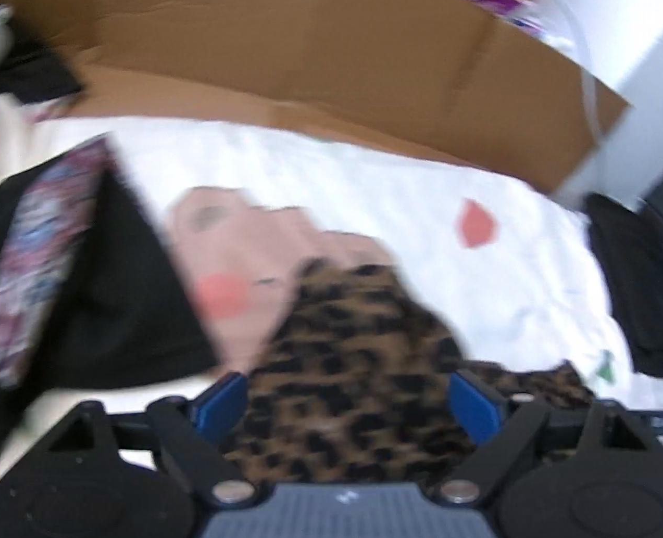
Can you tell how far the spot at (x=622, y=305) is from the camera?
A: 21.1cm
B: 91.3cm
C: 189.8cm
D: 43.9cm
D

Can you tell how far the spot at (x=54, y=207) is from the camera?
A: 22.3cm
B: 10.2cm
A

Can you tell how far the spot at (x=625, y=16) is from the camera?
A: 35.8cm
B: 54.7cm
A

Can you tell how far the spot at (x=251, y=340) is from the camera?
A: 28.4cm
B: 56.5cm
A

